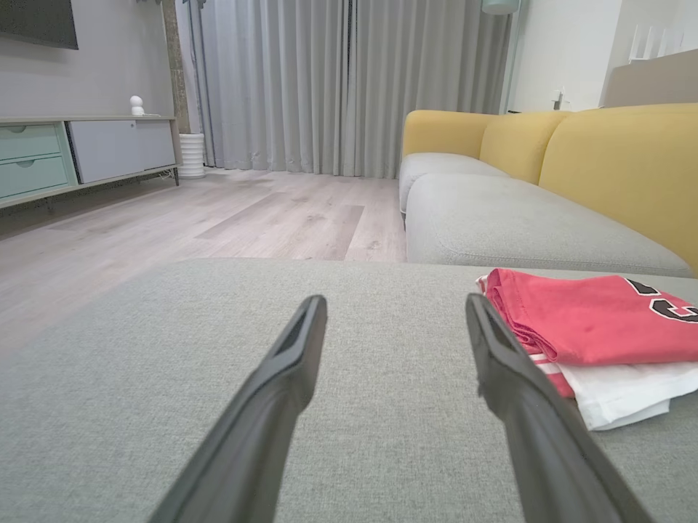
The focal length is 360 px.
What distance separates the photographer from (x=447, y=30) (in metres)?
3.240

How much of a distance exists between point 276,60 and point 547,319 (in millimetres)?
3886

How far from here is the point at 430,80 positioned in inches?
133.79

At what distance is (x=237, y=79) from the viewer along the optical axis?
3.616 meters

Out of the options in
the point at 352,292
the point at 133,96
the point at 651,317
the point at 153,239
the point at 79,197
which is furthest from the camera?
the point at 133,96

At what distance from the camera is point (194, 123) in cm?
365.1

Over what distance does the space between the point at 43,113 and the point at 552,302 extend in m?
2.770

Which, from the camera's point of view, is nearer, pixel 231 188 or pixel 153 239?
pixel 153 239

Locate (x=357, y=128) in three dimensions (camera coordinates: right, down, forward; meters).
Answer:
(0.092, -1.332, 3.634)

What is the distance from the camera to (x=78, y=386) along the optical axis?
0.258 metres

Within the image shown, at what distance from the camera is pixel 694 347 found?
22.8 cm

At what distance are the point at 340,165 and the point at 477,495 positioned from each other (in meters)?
3.770

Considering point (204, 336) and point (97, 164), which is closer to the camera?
point (204, 336)

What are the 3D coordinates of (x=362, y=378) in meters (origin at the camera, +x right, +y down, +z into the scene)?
(0.010, 0.086, 0.258)

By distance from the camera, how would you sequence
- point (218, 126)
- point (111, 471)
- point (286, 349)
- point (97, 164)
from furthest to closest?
point (218, 126), point (97, 164), point (111, 471), point (286, 349)

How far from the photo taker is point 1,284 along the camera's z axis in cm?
126.7

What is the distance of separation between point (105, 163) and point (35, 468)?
2395 millimetres

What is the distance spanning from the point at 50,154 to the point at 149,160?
73.0 centimetres

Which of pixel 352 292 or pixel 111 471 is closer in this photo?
pixel 111 471

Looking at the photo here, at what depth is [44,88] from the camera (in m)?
2.139

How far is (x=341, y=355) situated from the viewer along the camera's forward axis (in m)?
0.284

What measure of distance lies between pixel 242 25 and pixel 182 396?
4034 mm

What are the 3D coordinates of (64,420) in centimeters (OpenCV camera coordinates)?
(-17.5, 9.8, 22.9)
